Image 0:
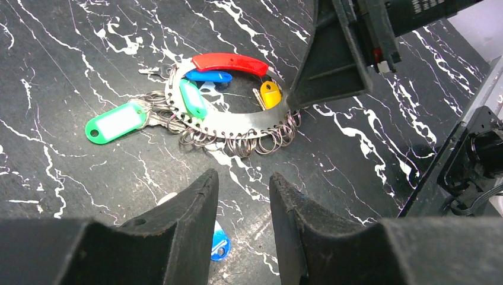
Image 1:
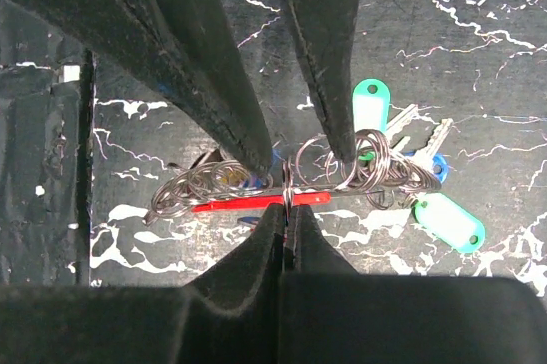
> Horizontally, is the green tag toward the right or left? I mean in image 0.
left
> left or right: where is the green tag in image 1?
right
